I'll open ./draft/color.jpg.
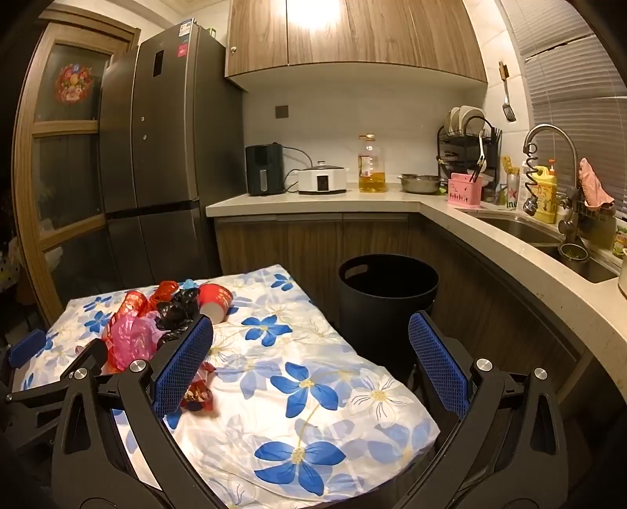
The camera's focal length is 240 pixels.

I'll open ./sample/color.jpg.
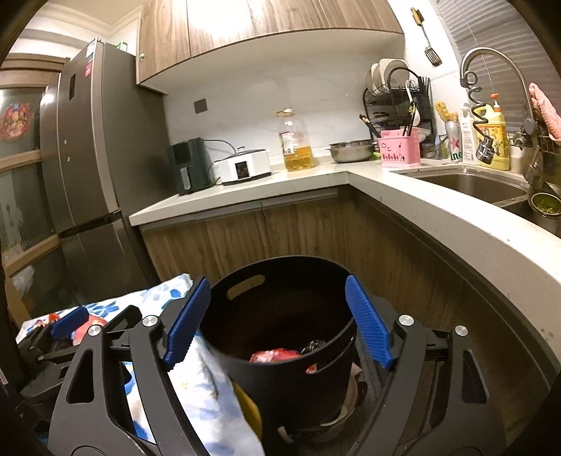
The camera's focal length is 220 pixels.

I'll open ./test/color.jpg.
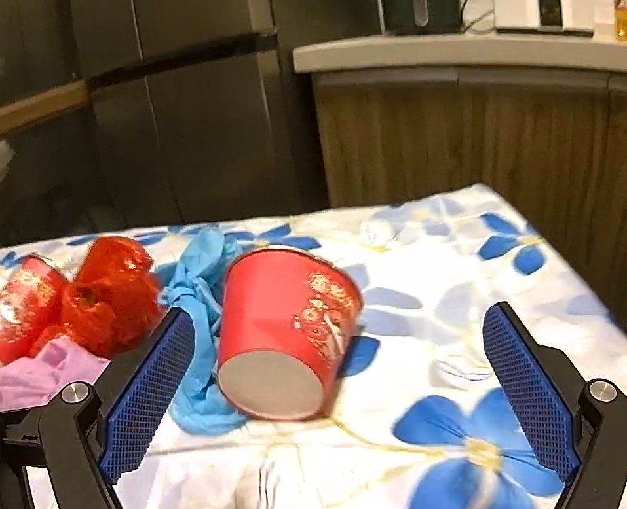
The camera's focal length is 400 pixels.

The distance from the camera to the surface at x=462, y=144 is 713 mm.
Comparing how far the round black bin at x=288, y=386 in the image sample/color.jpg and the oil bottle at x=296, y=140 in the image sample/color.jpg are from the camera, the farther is the oil bottle.
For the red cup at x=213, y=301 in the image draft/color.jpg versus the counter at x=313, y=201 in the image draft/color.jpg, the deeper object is the counter.
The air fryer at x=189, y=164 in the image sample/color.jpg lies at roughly 1070 mm from the camera.
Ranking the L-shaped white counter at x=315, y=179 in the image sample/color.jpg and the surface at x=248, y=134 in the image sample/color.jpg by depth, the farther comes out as the surface at x=248, y=134 in the image sample/color.jpg.
